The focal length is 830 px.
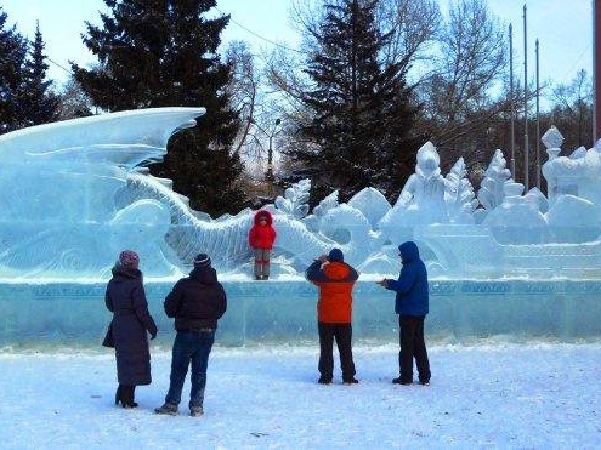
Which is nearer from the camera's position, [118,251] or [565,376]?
[565,376]

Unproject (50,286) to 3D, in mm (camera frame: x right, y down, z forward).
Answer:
(-3017, 749, 9768)

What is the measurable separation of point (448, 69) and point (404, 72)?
3.29 m

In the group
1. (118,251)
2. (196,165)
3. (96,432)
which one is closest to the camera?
(96,432)

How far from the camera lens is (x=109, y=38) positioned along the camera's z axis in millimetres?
21339

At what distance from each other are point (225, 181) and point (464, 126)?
1066 cm

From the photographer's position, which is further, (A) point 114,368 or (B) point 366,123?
(B) point 366,123

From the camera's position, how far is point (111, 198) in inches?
408

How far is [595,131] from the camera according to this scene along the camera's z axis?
87.3 feet

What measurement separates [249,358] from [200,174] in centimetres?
1166

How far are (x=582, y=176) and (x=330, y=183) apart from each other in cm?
1329

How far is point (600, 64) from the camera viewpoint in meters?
26.6

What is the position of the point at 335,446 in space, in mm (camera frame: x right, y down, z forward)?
(230, 1476, 5556)

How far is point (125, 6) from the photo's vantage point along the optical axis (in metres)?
21.2

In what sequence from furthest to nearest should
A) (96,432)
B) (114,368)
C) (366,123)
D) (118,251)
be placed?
(366,123)
(118,251)
(114,368)
(96,432)

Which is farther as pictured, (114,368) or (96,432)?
(114,368)

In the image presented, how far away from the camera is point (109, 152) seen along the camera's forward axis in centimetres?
1035

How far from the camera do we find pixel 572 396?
25.0 feet

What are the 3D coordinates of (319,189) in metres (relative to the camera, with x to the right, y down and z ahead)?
(0.55, -1.04, 24.53)

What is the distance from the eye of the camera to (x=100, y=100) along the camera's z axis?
20884 mm

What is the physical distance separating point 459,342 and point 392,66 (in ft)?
48.2

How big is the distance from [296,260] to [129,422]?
523 cm

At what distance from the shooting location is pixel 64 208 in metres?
10.2
